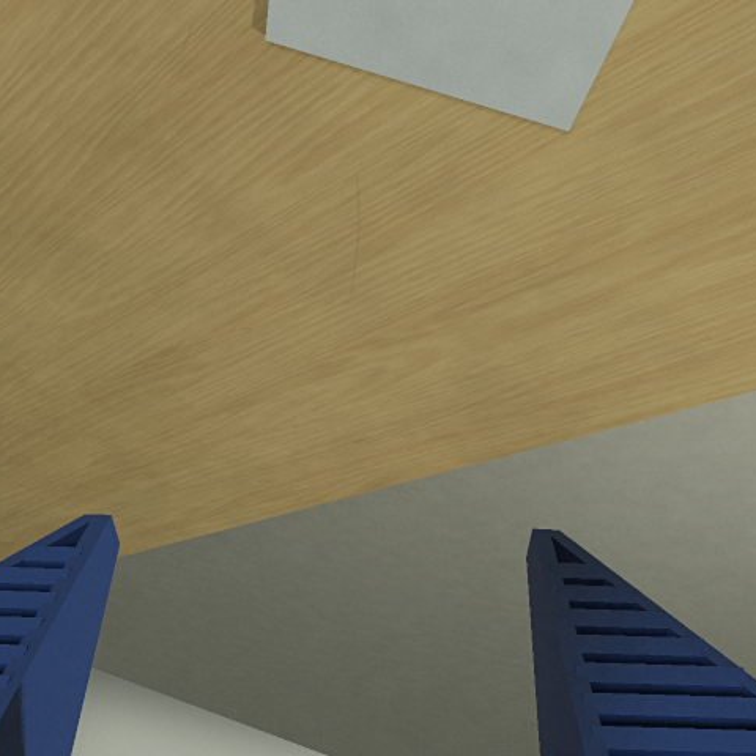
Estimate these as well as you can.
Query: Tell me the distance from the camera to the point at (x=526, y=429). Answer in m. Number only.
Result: 0.442
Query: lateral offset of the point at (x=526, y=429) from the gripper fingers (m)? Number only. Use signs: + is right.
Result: +0.077
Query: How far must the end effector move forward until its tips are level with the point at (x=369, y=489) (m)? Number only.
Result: 0.273
